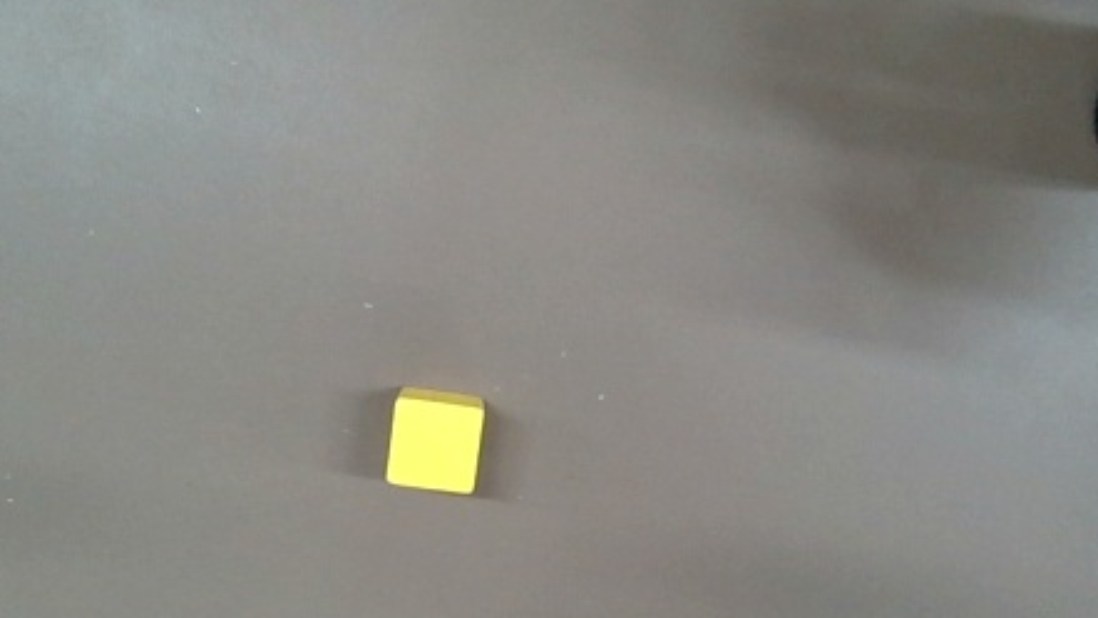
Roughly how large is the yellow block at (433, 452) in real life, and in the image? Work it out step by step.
Actual size ~ 5.3 cm
Edge pixels: (429, 487), (442, 394)
Size in pixels = sqrt((442 - 429)**2 + (487 - 394)**2) = 94 px
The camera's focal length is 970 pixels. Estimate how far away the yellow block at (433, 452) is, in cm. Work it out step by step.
Depth = focal length * actual size / size in pixels = 970 * 5.3 / 94 = 54.7 cm
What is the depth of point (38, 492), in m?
0.579
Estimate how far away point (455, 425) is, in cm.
53.8
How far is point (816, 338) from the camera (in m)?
0.592
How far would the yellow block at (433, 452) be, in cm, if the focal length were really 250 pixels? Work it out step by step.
Depth = focal length * actual size / size in pixels = 250 * 5.3 / 94 = 14.1 cm
